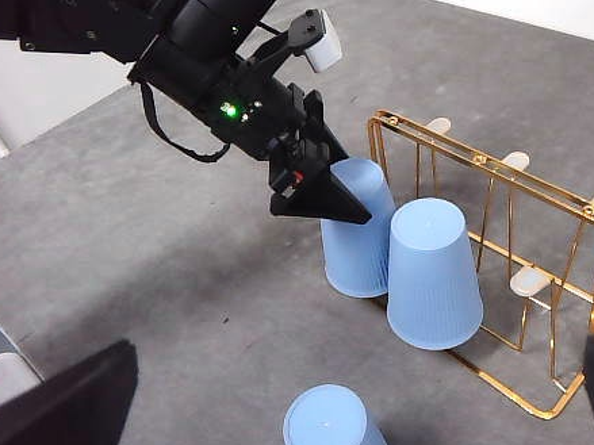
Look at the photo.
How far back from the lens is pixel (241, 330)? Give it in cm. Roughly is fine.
60 cm
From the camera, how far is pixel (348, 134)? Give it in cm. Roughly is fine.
78 cm
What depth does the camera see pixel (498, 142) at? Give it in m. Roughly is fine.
0.71 m
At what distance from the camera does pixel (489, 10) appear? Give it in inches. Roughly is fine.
36 in
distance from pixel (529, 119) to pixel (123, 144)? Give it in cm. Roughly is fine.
54 cm
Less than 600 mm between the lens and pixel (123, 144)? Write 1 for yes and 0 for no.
0
